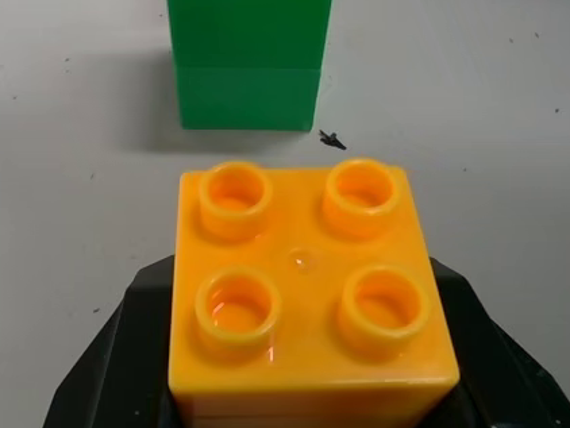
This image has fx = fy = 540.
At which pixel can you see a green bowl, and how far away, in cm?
There isn't a green bowl in this view.

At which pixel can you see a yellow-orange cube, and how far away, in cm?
(314, 311), 6.6 centimetres

